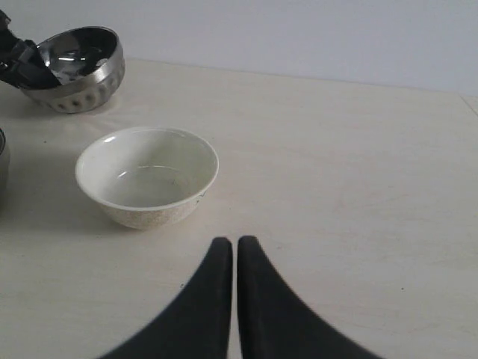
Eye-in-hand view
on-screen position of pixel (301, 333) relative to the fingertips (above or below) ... below
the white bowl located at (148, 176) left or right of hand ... left
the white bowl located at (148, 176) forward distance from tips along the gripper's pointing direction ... 10.6 in
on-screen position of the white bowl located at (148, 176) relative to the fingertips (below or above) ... above
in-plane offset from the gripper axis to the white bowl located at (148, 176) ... left: 3.7 in, down: 3.1 in
